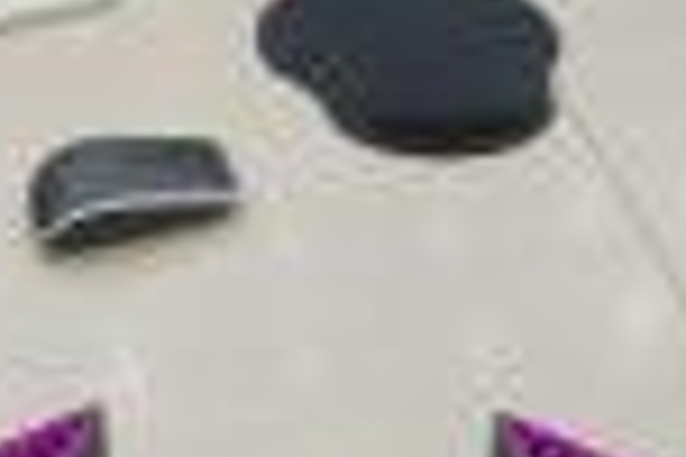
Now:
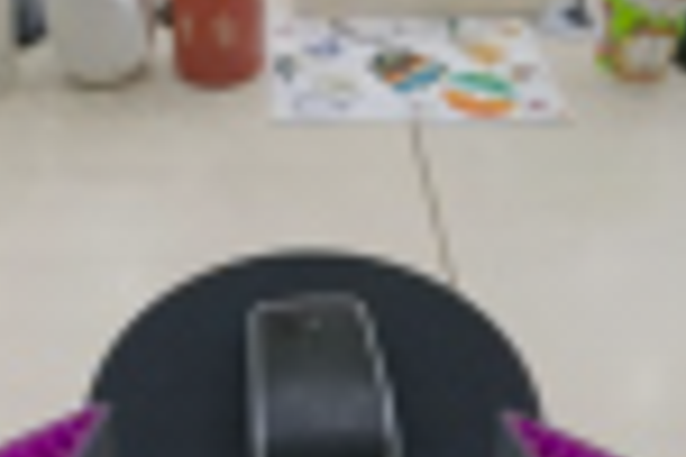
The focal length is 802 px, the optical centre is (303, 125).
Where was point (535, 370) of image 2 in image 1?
[552, 11]
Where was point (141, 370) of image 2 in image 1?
[288, 17]
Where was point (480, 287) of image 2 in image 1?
out of view
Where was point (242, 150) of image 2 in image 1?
out of view
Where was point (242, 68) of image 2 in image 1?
out of view
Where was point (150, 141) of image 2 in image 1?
out of view
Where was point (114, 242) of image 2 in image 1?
out of view
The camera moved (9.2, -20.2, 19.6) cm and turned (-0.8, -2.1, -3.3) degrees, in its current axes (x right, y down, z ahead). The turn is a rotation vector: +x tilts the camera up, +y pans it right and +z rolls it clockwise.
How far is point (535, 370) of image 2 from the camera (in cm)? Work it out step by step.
Match in image 1: (552, 11)
Lens distortion: too large to triangulate
Estimated depth ≈ 37.2 cm
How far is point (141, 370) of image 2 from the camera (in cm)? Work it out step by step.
Match in image 1: (288, 17)
Lens distortion: too large to triangulate
Estimated depth ≈ 36.7 cm
